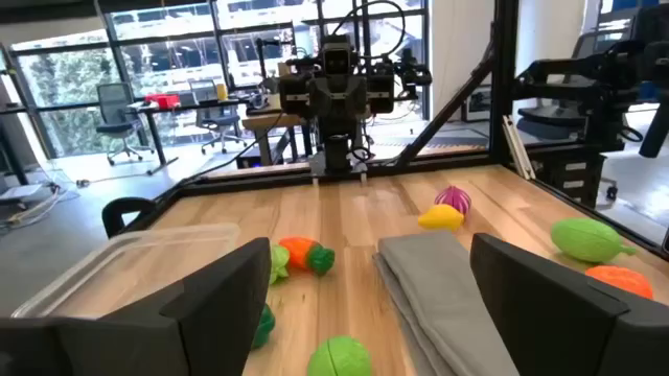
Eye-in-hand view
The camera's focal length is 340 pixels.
From the fingertips, how far forward (along the gripper axis) is the ball at (340,358)? Round it. Don't use digits.
Ten centimetres.
My fingers vs the pink round toy fruit at (454,196): how far apart, left to right? Round it. Don't use digits.
Right by seventeen centimetres.
pointing at the ball at (340,358): required horizontal and vertical move
Round it. Don't use digits.
Left by one centimetre, down by fifteen centimetres.
depth of the pink round toy fruit at (454,196)
Round it. Don't use digits.
Fifty-two centimetres.
